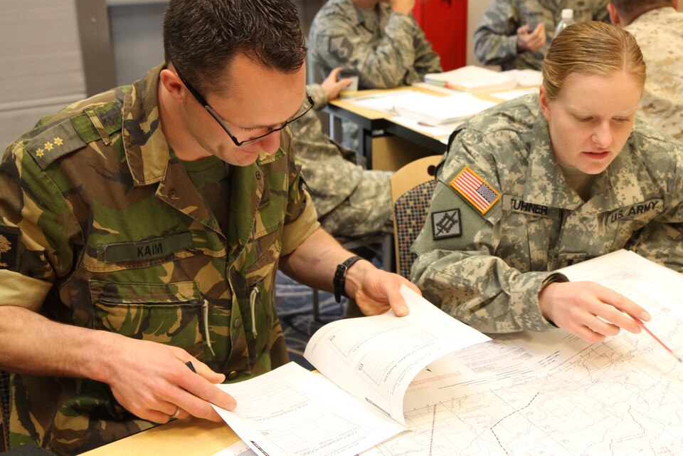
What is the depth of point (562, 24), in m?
2.954
